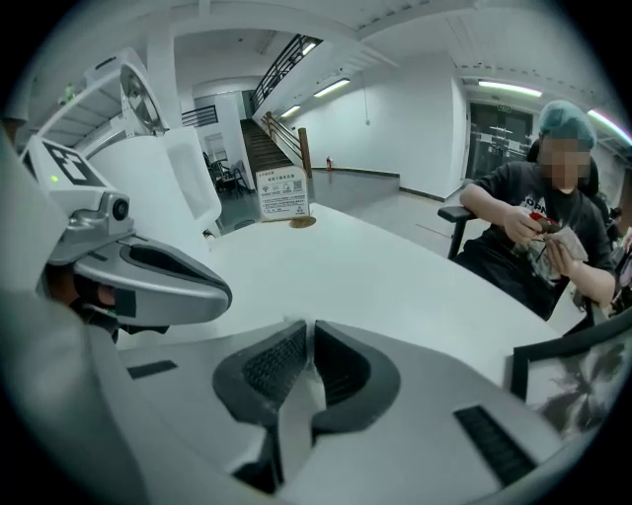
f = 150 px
Question: Of the two, pixel (401,139) and pixel (345,153), which is closest to the camera?
Answer: pixel (401,139)

Question: Which is further off, pixel (364,197) or pixel (254,185)?
Answer: pixel (254,185)

Question: What's the camera's distance to pixel (371,253)?
Answer: about 21cm

Question: Is pixel (441,293) out past 9.2cm from the camera?
Answer: yes

Question: What depth does the camera see pixel (264,164) at?
Answer: about 348cm

Question: What is the true 3D distance from pixel (441,293) to pixel (264,164)?
Answer: about 430cm

